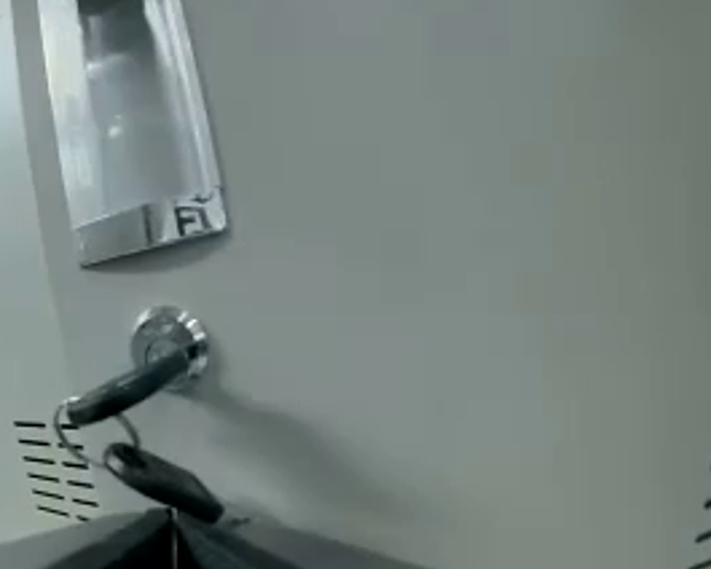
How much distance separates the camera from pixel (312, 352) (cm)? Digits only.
12.5
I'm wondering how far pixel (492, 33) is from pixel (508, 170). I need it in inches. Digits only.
1.4
